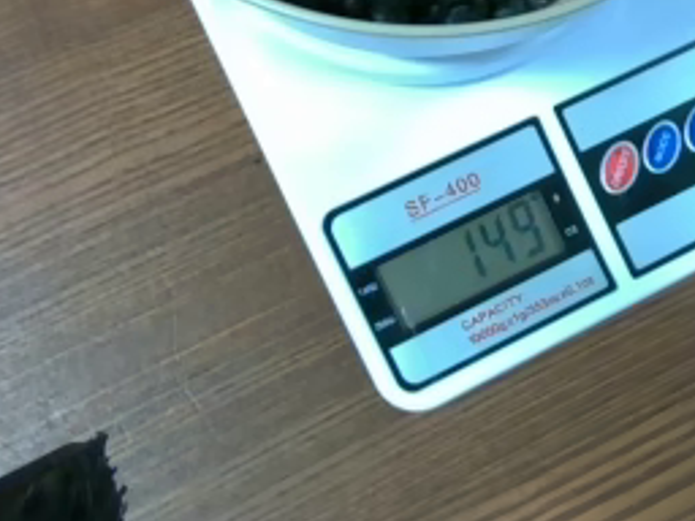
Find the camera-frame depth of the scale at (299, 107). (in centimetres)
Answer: Its depth is about 25.5 centimetres.
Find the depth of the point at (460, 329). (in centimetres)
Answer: Its depth is about 25.3 centimetres.
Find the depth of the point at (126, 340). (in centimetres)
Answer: Its depth is about 27.9 centimetres.
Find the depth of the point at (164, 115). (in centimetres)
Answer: Its depth is about 28.1 centimetres.
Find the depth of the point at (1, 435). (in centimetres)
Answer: Its depth is about 28.1 centimetres.
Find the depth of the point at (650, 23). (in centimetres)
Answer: Its depth is about 24.8 centimetres.
